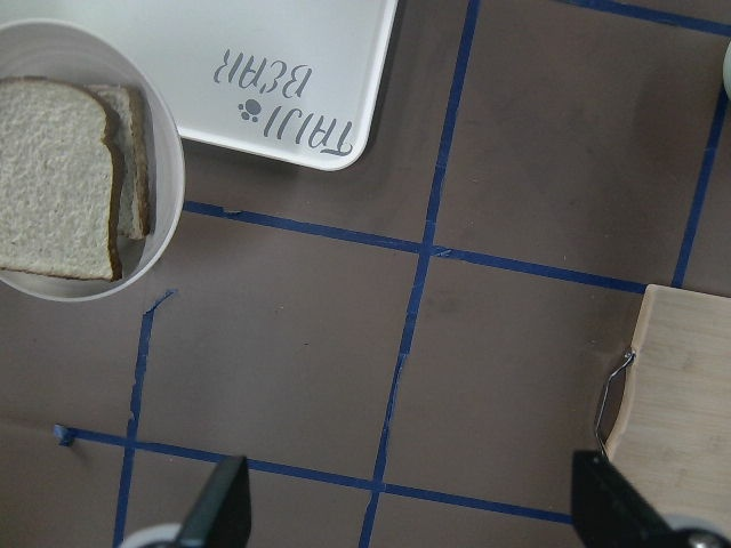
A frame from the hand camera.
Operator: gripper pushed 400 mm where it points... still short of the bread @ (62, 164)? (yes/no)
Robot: no
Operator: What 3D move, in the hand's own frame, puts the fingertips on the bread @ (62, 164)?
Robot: The gripper should go 209 mm left, 107 mm up and 192 mm forward.
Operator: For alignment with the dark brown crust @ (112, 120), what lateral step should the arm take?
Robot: About 177 mm left.
